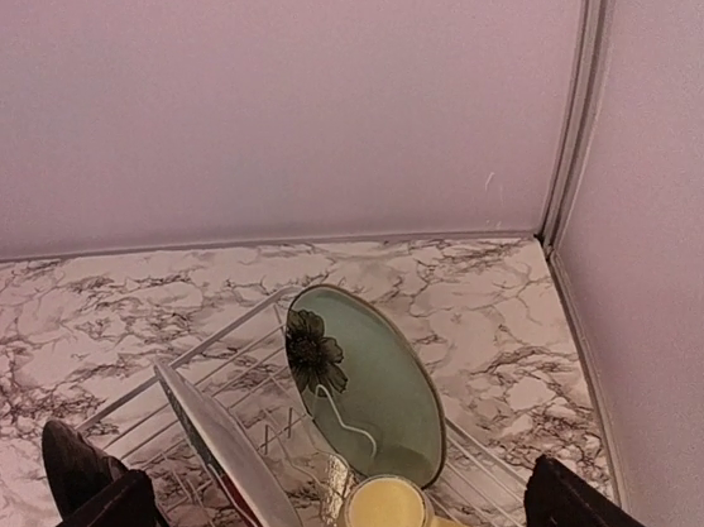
how much left or right till im lined up with the green plate @ 376,382 34 mm to the right.
Measured only along the gripper's pointing direction, how far away from the fingertips is the green plate @ 376,382? 210 mm.
